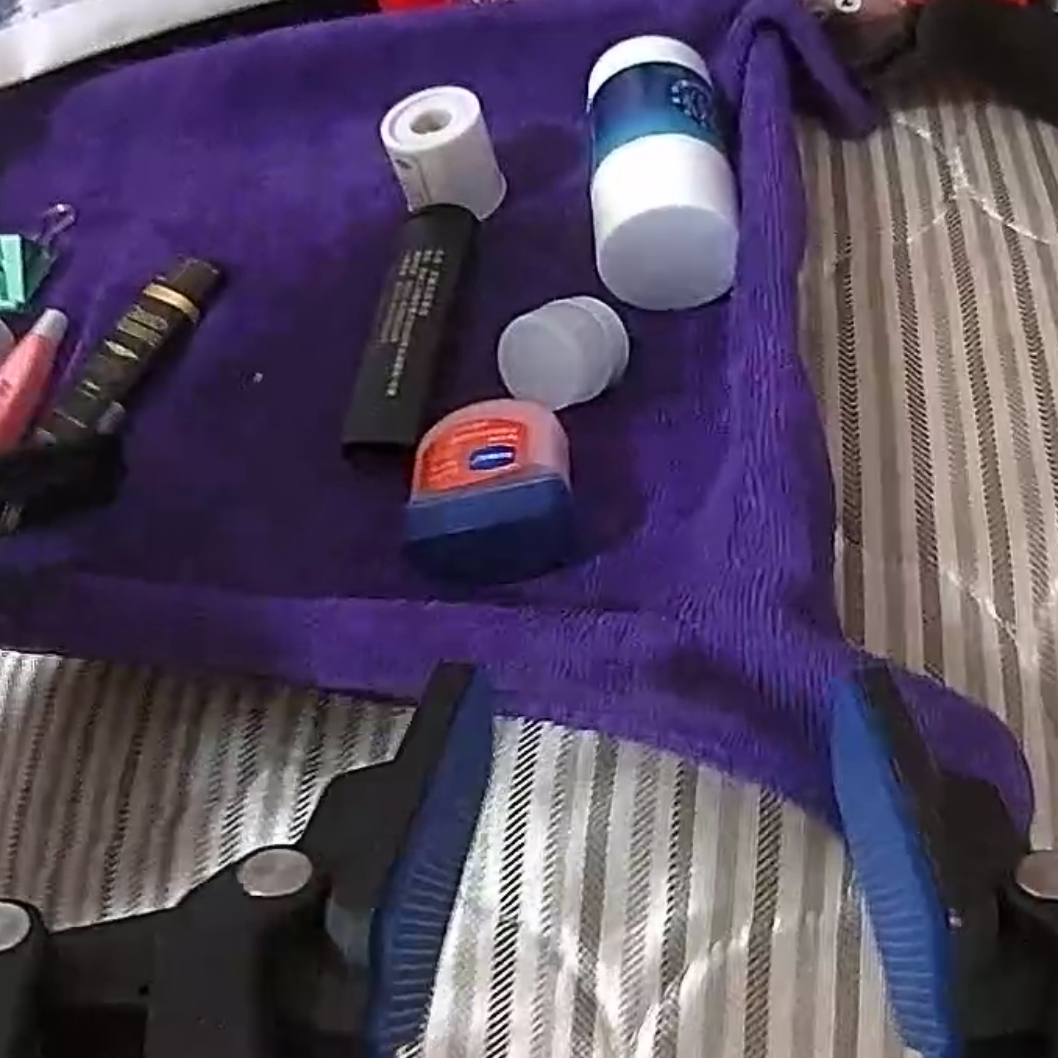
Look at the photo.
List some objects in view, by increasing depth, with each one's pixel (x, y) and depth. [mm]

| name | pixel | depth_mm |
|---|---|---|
| blue vaseline jar | [490, 501] | 189 |
| white pill bottle | [663, 195] | 212 |
| black tube | [403, 351] | 225 |
| white tape roll | [437, 144] | 241 |

